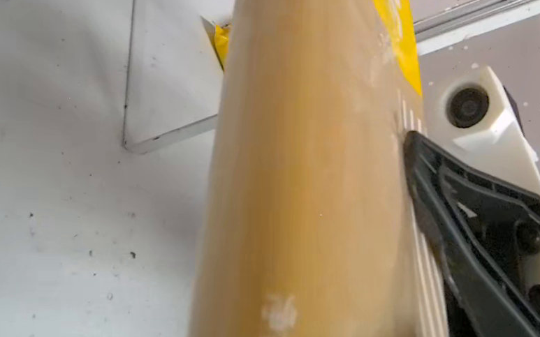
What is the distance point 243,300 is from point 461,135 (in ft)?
0.561

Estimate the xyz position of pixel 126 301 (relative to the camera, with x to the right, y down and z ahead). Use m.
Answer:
(-0.078, 0.068, 0.290)

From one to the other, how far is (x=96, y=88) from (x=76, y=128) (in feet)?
0.109

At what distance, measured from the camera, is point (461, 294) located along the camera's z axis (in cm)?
13.3

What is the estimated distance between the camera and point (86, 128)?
0.290 meters

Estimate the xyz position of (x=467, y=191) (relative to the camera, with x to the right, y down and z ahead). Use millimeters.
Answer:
(63, 6, 145)

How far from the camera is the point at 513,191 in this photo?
15.9 centimetres

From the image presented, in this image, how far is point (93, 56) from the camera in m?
0.308

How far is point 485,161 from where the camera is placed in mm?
213

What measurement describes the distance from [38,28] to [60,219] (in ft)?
0.330

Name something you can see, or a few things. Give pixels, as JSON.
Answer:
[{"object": "bag", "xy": [312, 130]}]

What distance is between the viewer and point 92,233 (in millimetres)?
277

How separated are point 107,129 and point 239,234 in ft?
0.822

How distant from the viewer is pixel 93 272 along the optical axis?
27.3cm

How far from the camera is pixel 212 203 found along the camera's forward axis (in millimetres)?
84
